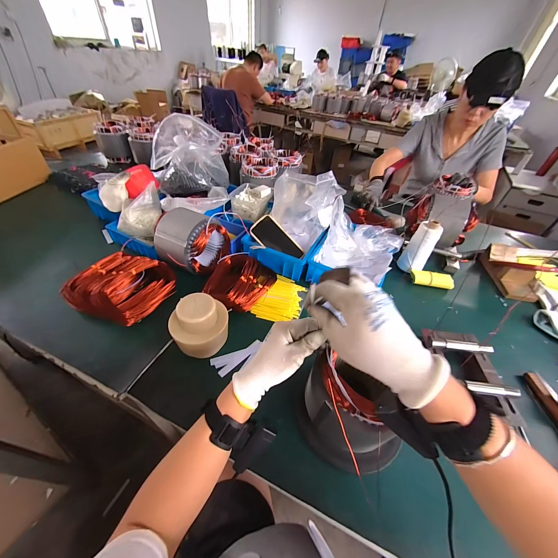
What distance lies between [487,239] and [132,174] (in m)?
1.463

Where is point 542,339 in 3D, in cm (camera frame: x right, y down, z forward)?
(69.0, 15.9, 62.7)

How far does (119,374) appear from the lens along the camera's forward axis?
475 millimetres

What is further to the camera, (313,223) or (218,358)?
(313,223)

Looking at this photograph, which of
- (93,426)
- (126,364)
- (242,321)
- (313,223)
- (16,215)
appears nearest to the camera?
(126,364)

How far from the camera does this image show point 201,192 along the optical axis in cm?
84.6

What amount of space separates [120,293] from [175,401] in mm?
315

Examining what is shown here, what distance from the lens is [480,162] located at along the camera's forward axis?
1.167m

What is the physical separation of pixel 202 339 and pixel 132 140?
1.237 m

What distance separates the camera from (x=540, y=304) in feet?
2.377

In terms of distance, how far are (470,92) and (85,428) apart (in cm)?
208.9

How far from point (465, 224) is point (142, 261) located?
94.2cm

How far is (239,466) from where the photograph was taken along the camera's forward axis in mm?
336

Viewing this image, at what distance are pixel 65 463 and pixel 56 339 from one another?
61.1 centimetres

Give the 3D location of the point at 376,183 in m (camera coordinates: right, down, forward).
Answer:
(0.455, -0.449, 1.123)

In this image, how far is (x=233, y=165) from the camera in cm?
107.0

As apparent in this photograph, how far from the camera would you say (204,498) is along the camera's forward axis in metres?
0.310

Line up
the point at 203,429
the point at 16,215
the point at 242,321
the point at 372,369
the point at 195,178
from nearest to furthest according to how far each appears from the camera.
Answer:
the point at 372,369 → the point at 203,429 → the point at 242,321 → the point at 195,178 → the point at 16,215

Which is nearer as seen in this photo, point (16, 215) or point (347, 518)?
point (347, 518)

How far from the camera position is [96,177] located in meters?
0.856

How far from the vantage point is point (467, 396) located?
20.9cm

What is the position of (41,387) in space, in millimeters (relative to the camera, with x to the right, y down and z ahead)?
(-1051, 479, 1055)

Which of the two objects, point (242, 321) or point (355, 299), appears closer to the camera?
point (355, 299)
